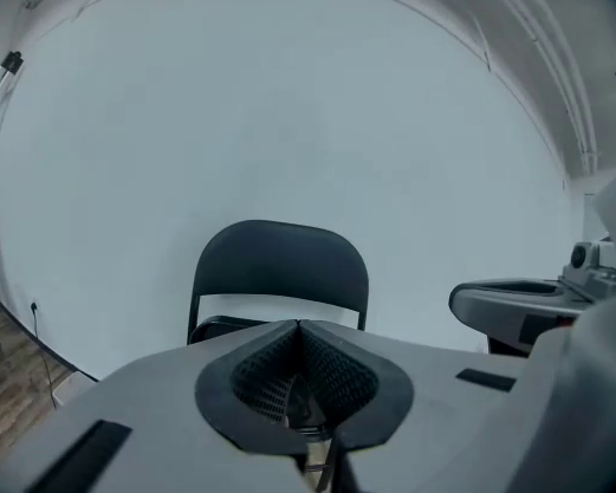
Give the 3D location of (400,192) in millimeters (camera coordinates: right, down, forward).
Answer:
(287, -165, 508)

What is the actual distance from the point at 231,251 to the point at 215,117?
35.8 cm

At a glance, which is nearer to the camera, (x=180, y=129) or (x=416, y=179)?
(x=180, y=129)

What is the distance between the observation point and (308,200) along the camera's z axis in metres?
0.462

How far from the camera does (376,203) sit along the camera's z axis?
0.500 meters

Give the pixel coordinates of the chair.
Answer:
(279, 268)

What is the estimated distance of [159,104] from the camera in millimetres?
318

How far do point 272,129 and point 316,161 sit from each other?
0.144 metres

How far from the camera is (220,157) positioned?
39.5 cm

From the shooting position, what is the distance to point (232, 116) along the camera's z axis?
0.376 metres

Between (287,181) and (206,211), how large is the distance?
0.228 metres

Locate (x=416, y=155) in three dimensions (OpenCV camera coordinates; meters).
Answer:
(0.360, -0.291, 0.495)

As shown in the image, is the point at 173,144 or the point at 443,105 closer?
the point at 173,144

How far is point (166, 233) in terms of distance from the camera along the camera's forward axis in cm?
40.3

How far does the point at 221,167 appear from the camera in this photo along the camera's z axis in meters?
0.401

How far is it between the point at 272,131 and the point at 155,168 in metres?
0.338

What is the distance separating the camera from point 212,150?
0.386 meters
